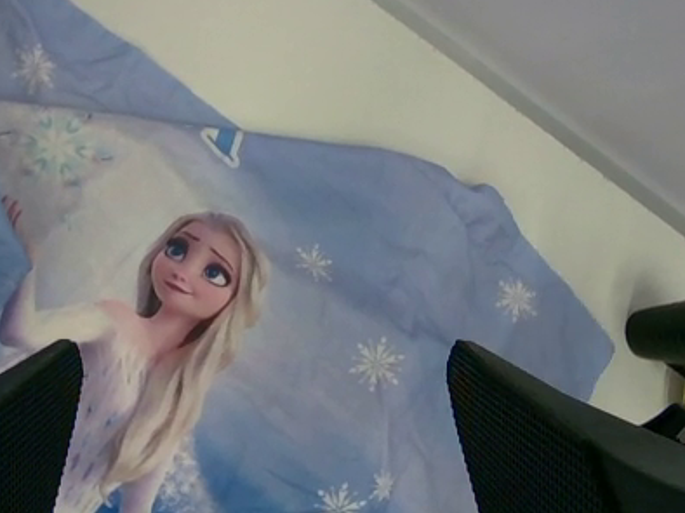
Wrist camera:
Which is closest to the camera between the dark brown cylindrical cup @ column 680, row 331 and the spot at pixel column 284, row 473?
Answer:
spot at pixel column 284, row 473
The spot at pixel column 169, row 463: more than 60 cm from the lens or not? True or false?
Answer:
False.
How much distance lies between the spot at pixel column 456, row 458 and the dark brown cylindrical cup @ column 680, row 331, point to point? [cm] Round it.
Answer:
25
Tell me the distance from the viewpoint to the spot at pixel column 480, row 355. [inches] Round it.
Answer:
5
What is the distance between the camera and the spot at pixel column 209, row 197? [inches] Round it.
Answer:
20
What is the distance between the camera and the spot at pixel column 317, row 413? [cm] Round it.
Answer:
51
